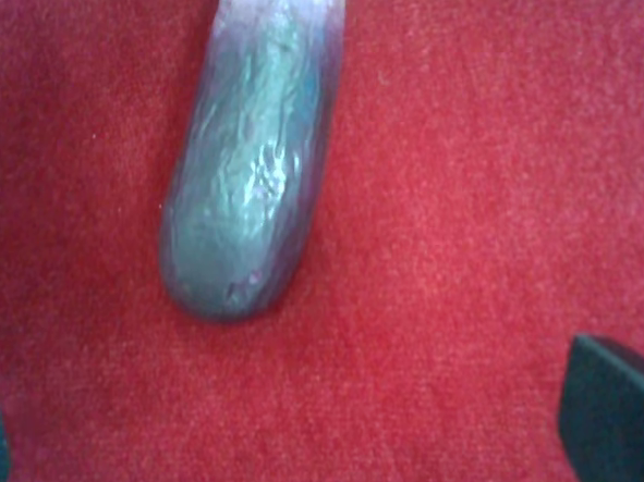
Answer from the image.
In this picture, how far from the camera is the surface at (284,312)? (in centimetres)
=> 22.9 cm
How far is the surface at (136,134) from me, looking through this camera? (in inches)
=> 9.1 in
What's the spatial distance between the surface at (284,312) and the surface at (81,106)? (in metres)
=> 0.100 m
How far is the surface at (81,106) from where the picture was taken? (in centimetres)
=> 23.2 cm
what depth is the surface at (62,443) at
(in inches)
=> 9.4 in
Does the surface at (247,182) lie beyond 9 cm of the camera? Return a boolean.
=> true
